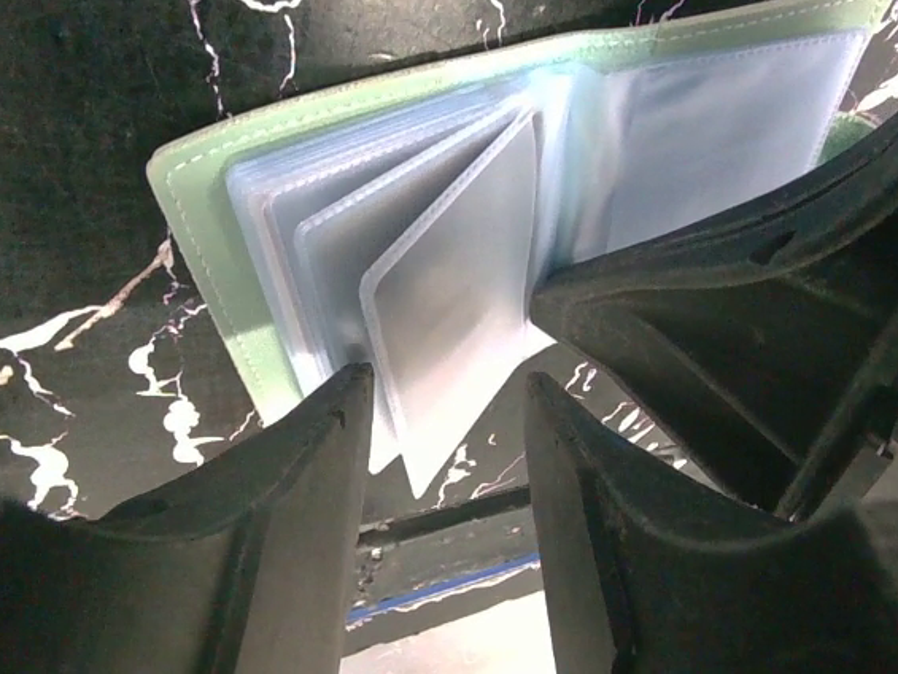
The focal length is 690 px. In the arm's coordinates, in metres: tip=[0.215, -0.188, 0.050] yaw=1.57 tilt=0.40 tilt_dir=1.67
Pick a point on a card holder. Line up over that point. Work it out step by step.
Card holder: at (445, 283)
Spot straight below the gripper: (421, 336)
Error right in the picture ≈ 0.008 m
Error up in the picture ≈ 0.011 m
Picture right, in the arm's axes = (cos(yaw), sin(yaw)) = (cos(1.57), sin(1.57)) = (0.001, 1.000)
Picture up, in the arm's axes = (-sin(yaw), cos(yaw)) = (-1.000, 0.001)
Move = error right × picture right + error up × picture up = 0.008 × (0.001, 1.000) + 0.011 × (-1.000, 0.001) = (-0.011, 0.008) m
Goal = tip + move = (0.215, -0.188) + (-0.011, 0.008) = (0.204, -0.180) m
Distance to move = √((-0.011)² + 0.008²) = 0.014 m
Lined up to begin with (within 0.02 m)? 0.014 < 0.02, so yes
